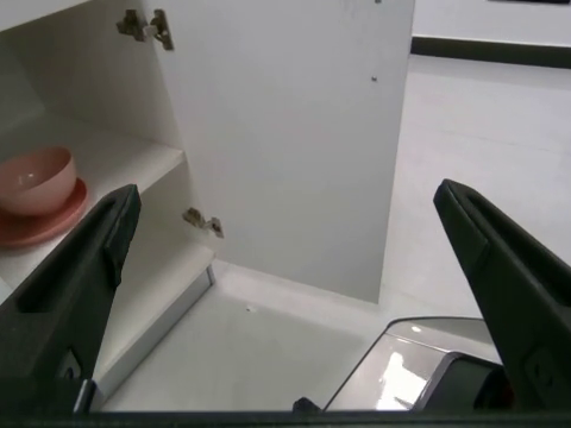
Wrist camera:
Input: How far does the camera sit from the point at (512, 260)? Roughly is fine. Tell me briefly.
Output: Roughly 95 millimeters.
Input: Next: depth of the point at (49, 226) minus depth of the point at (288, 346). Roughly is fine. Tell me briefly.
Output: That's about -275 millimeters.
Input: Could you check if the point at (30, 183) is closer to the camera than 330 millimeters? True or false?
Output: false
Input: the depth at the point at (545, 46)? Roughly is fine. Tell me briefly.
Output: The depth is 1610 millimeters.
